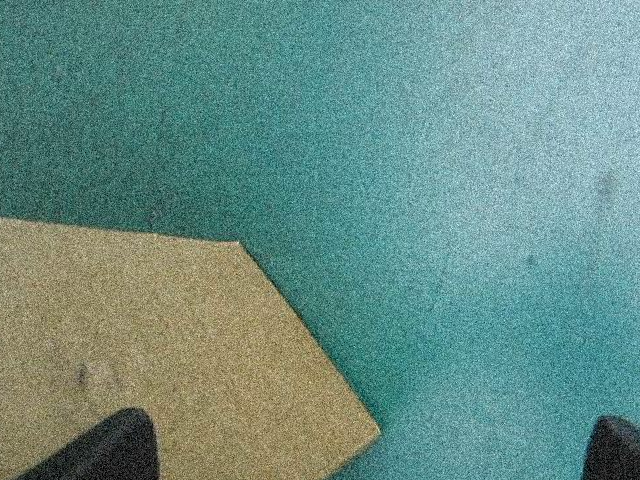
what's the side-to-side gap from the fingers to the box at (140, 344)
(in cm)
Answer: 6.3 left
